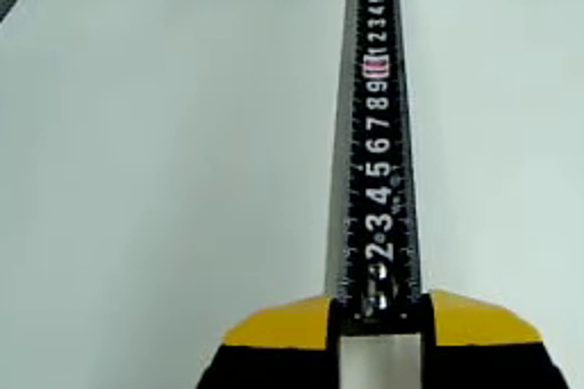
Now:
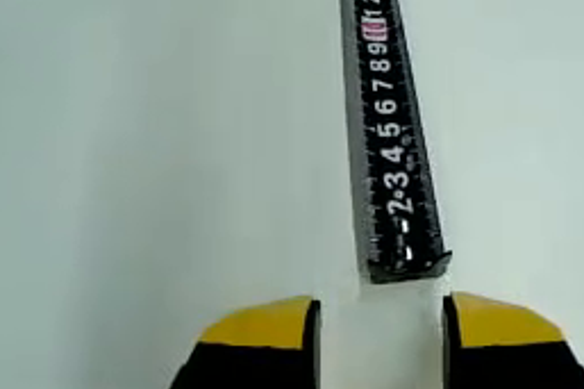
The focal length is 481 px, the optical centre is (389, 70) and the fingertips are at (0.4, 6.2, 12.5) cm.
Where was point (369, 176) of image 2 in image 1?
[349, 216]
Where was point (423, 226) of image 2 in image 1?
[402, 274]
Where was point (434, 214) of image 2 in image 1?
[416, 261]
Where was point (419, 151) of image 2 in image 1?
[407, 193]
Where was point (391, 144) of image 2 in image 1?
[379, 184]
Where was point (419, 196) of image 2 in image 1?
[401, 241]
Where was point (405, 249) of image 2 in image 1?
[379, 296]
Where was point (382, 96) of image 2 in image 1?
[376, 135]
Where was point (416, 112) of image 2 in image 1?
[409, 152]
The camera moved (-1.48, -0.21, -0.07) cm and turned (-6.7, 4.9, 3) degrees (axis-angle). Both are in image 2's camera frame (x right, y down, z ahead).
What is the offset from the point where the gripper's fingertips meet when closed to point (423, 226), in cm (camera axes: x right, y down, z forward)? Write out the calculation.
Same point in image 1: (402, 274)
Lens distortion: large, but it has little effect on this depth
Corrected for the turn = (402, 274) rotated by (6.7, -4.9, -3) degrees = (370, 211)
Disparity in x = 370 - 423 = -53 px
Pixels from centre = 370 - 389 = -19 px
Depth = (focal length × move right - pixels from centre × move ahead) / disparity = (481 × (-1.48) - (-19) × (-0.07)) / (-53) = (-711.88 - 1.33) / (-53) = -713.21 / (-53) = 13.5 cm
Right of the camera ≈ 1.0 cm
Down from the camera ≈ 4.6 cm
From the fingertips = (right, down, depth) - fingertips = (1.0, 4.6, 13.5) - (0.4, 6.2, 12.5) = (0.6, -1.6, 1.0) cm
Would closing now pinch that exact spot? maybe
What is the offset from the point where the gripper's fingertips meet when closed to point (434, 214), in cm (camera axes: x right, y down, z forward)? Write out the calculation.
Same point in image 1: (416, 261)
Lens distortion: small
Corrected for the turn = (416, 261) rotated by (6.7, -4.9, -3) degrees = (383, 198)
Disparity in x = 383 - 434 = -51 px
Pixels from centre = 383 - 389 = -6 px
Depth = (focal length × move right - pixels from centre × move ahead) / disparity = (481 × (-1.48) - (-6) × (-0.07)) / (-51) = (-711.88 - 0.42) / (-51) = -712.3 / (-51) = 14.0 cm
Right of the camera ≈ 1.4 cm
Down from the camera ≈ 4.4 cm
From the fingertips = (right, down, depth) - fingertips = (1.4, 4.4, 14.0) - (0.4, 6.2, 12.5) = (1.0, -1.8, 1.5) cm
Would closing now pinch that exact spot? no
